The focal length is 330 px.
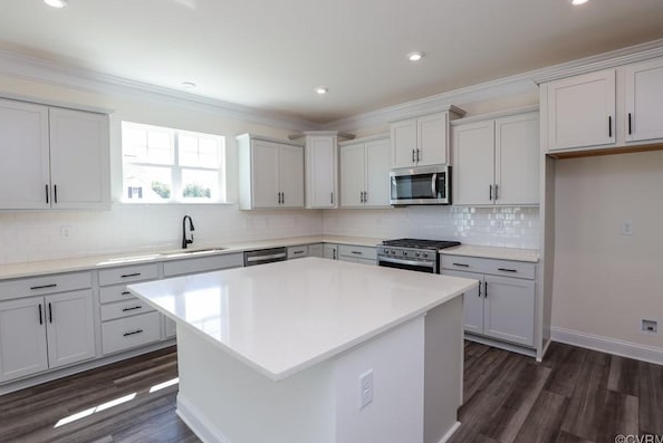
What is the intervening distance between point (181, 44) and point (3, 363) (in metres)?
2.76

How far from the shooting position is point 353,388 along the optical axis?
1270 millimetres

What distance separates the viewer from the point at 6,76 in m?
2.80

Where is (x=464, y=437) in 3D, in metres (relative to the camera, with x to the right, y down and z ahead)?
(0.78, 1.27, 1.99)

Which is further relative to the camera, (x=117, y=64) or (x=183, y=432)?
(x=117, y=64)

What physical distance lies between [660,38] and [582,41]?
595 millimetres

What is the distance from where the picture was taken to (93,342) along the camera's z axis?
9.33 ft

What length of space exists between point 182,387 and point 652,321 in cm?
380

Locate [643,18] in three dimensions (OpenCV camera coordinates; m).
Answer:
(2.22, -1.45, 2.37)

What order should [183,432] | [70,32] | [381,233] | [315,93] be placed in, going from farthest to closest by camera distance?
[381,233], [315,93], [70,32], [183,432]

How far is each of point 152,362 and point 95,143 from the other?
2072 mm

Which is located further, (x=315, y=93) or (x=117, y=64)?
(x=315, y=93)

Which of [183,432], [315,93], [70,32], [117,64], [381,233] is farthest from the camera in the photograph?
[381,233]

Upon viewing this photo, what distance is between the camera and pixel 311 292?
1.80 meters

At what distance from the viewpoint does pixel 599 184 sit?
308cm

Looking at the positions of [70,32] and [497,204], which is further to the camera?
[497,204]

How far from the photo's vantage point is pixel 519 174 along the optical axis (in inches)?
129

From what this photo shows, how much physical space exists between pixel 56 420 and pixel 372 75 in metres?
3.77

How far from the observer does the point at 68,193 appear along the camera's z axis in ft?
9.54

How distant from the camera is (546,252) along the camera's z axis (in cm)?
301

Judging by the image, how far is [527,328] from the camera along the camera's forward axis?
3.01m

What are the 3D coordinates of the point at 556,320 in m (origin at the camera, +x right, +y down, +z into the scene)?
(2.26, 1.00, 3.39)

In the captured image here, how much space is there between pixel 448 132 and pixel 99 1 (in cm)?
321
